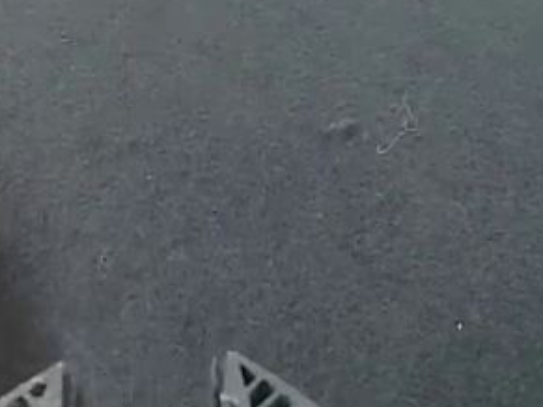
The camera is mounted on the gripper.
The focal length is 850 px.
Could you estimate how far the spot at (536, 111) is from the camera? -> about 27.4 cm
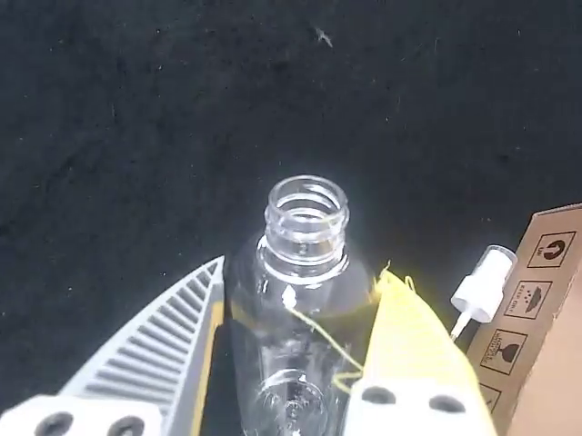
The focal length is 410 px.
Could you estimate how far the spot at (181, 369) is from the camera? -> about 8.8 cm
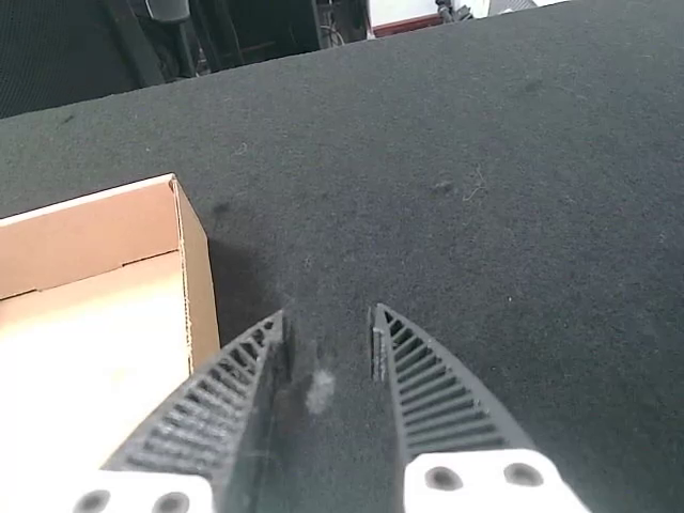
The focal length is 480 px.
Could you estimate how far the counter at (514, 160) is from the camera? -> about 27.2 cm
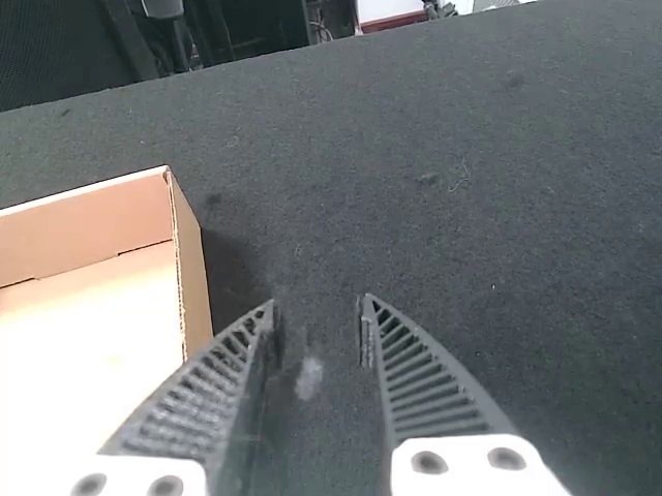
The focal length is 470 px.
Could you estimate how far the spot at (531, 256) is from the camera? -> about 22.9 cm
